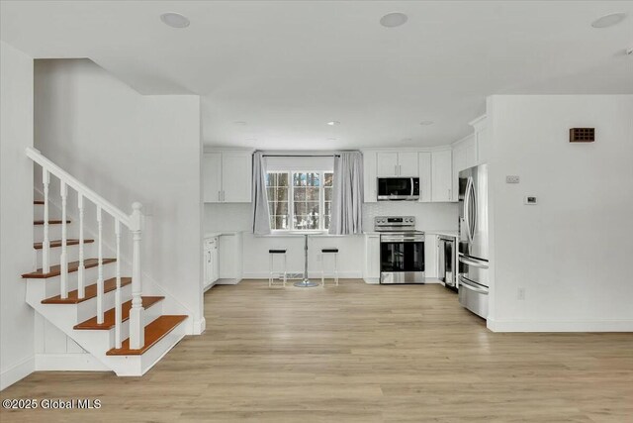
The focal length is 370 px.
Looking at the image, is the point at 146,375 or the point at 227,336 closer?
the point at 146,375

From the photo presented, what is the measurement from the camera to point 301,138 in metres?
5.80

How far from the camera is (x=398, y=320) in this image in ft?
13.8

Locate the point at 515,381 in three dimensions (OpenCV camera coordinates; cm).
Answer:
(144, 123, 265)

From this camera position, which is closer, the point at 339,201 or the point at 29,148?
the point at 29,148

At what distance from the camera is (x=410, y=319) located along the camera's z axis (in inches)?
168

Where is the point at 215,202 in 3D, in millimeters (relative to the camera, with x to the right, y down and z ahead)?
(-1860, -163, 6699)

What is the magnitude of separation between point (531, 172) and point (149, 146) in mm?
3944

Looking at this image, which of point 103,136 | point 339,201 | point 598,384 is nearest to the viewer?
point 598,384

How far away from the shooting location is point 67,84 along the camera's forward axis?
11.7 ft

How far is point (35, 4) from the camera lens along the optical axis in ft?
7.00

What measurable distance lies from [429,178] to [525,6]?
15.3ft

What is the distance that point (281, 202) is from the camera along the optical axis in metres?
7.12

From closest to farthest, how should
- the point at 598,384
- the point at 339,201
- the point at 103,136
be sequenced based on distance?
the point at 598,384 < the point at 103,136 < the point at 339,201

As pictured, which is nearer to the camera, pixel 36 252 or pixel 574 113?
pixel 36 252

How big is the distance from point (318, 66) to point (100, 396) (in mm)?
2893

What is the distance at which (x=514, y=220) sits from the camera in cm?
381

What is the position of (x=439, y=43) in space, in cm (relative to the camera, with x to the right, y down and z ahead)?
(88, -120, 261)

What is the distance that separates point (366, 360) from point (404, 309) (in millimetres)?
1818

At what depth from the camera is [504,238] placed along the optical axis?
150 inches

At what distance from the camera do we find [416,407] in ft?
7.52

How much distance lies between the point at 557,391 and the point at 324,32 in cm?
291

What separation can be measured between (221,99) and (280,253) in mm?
3299
